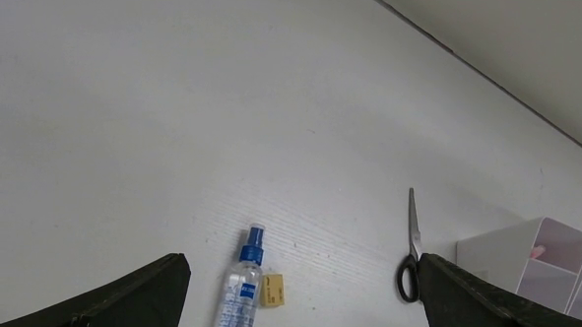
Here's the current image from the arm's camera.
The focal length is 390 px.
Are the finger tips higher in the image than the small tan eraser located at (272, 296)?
Yes.
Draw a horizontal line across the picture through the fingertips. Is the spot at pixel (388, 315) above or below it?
Below.
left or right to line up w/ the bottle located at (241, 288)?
Left.
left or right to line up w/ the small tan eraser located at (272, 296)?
Left.
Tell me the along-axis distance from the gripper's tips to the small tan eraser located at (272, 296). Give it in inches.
4.2 inches.
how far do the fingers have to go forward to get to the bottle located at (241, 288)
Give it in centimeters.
9.8 centimeters.
